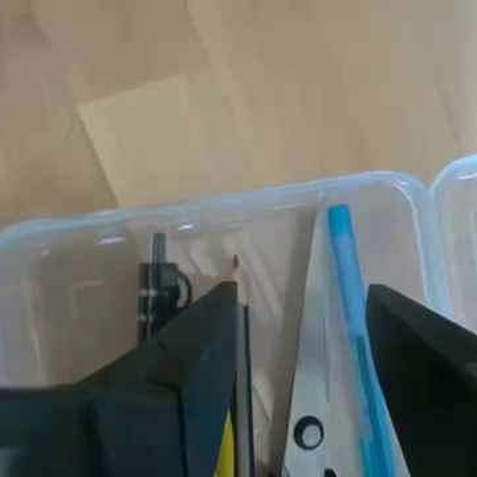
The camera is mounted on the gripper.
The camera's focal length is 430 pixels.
Query: Sorting detections by x ascending, would the black pen at [155, 294] come before or after an object sitting exactly at the image centre?
(A) before (B) after
Result: A
Query: After rotating the image 180 degrees, is the blue pen at [343, 286] on the right or left of the black pen at [155, 294]?
(A) left (B) right
Result: A
